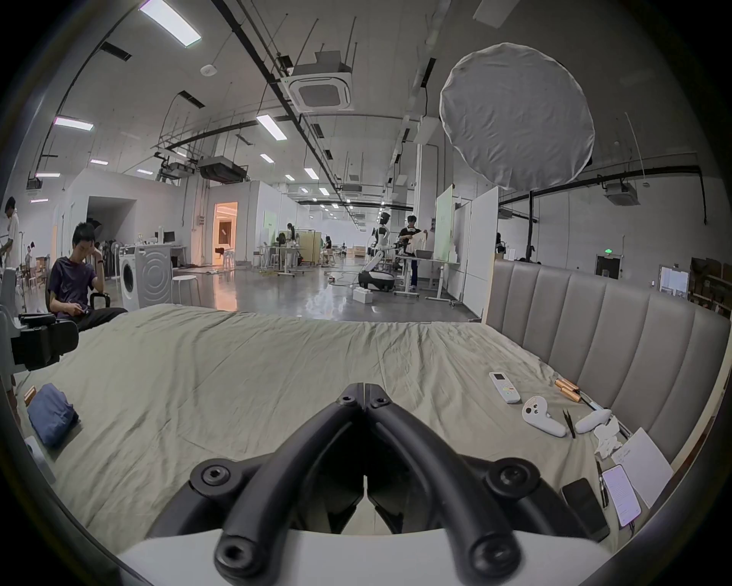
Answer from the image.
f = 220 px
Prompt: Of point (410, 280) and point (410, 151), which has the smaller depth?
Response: point (410, 280)

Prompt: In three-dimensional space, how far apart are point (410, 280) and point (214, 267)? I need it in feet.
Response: 19.2

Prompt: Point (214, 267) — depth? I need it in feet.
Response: 18.6

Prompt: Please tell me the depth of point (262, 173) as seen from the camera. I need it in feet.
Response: 21.0

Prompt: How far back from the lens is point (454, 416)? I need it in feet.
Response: 1.4

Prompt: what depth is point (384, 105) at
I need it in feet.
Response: 14.3

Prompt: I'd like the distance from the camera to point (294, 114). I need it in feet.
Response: 10.8

